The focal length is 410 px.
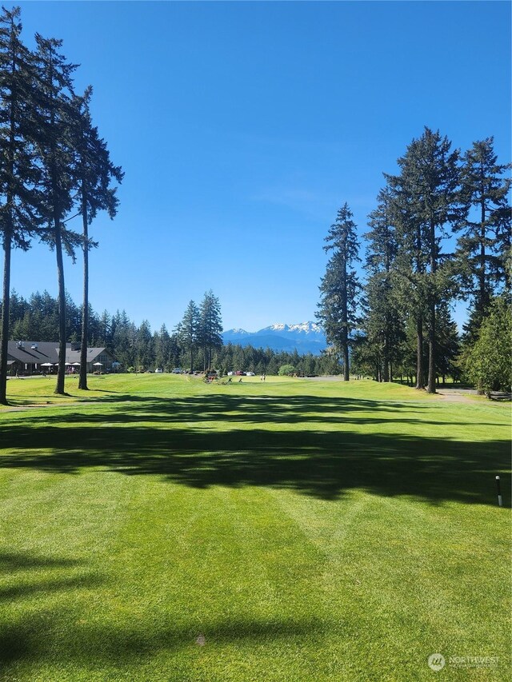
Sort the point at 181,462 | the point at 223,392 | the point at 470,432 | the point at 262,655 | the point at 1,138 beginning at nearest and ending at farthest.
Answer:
1. the point at 262,655
2. the point at 181,462
3. the point at 470,432
4. the point at 1,138
5. the point at 223,392

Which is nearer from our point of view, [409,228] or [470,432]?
[470,432]

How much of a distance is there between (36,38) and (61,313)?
16.8 metres

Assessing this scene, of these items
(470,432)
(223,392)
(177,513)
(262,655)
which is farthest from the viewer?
(223,392)

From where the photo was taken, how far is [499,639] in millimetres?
3283

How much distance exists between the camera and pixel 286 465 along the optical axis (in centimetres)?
888

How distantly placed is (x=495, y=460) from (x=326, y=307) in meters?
43.0

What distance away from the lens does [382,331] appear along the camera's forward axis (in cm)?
4966

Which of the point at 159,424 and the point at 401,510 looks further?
the point at 159,424

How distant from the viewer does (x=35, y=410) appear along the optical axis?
1959 centimetres

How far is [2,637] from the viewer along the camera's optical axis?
3148 mm

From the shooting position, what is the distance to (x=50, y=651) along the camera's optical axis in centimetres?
302

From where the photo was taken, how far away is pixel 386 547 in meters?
4.88

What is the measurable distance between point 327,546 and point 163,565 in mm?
1915

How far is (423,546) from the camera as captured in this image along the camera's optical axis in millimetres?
4926

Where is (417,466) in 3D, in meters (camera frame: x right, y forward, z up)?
(3.49, 8.84, -2.72)

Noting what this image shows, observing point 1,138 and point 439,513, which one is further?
point 1,138

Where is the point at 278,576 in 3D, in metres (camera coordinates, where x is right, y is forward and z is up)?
(0.23, 4.12, -2.38)

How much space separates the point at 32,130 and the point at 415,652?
25748 millimetres

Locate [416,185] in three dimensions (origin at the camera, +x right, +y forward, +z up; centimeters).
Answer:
(1360, 3456, 1323)

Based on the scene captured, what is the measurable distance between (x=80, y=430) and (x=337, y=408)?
13.9m

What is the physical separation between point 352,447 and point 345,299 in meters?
42.0

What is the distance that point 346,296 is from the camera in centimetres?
5119
